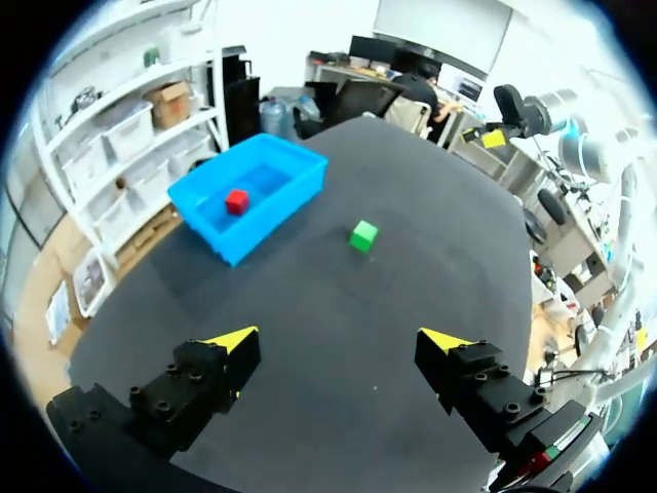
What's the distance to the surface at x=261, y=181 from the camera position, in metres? 0.390 metres.
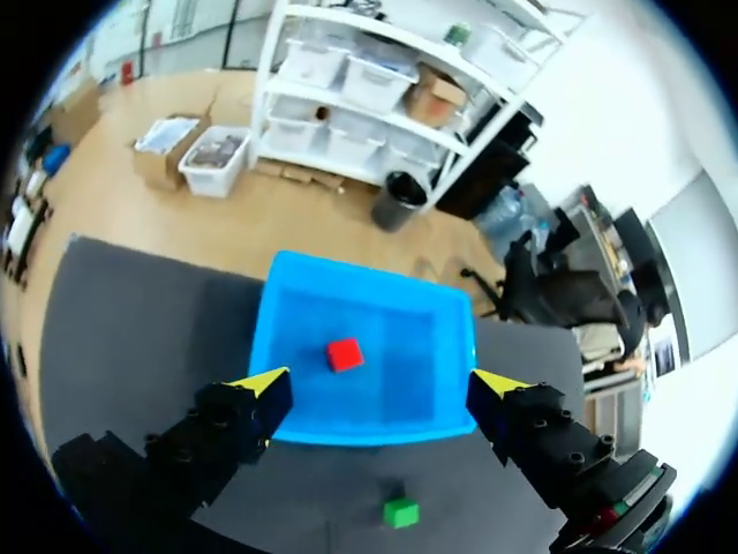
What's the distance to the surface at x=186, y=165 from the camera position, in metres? 0.818 metres.
